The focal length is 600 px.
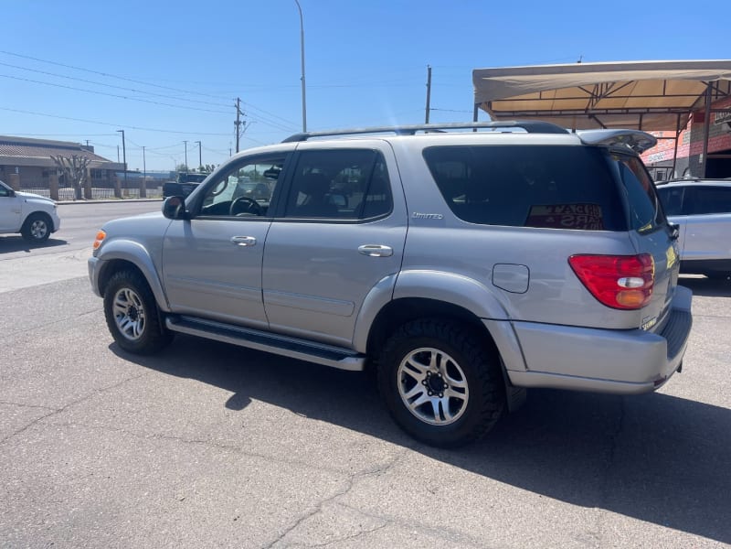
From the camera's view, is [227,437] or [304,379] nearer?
[227,437]

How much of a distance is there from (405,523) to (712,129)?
20020mm

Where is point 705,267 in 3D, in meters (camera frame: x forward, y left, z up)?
(8.80, -5.03, 0.10)

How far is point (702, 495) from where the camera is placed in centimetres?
322

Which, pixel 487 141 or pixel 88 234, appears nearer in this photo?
pixel 487 141

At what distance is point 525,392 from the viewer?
12.3ft

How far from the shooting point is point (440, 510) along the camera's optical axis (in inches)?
122

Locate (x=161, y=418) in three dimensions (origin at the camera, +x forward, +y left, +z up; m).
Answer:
(4.16, 1.43, -1.01)

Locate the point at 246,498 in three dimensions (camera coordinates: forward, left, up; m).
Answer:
(3.18, 0.64, -1.19)

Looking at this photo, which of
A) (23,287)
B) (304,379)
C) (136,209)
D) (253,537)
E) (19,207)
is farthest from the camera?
(136,209)

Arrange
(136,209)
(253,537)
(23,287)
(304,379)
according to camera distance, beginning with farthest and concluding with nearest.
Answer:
1. (136,209)
2. (23,287)
3. (304,379)
4. (253,537)

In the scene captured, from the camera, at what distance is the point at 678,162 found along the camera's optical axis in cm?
2089

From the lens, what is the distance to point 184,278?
4965mm

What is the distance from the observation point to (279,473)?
343 centimetres

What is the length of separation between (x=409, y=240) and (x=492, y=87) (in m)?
7.92

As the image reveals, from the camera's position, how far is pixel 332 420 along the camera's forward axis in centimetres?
419

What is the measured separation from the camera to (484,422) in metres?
3.58

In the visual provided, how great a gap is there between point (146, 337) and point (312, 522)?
2.98m

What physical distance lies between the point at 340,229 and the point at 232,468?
1.67m

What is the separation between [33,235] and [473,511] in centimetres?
1410

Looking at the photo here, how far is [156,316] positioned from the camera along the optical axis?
17.4 ft

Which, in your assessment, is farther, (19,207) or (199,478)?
(19,207)

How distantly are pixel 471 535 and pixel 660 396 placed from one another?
2588 mm
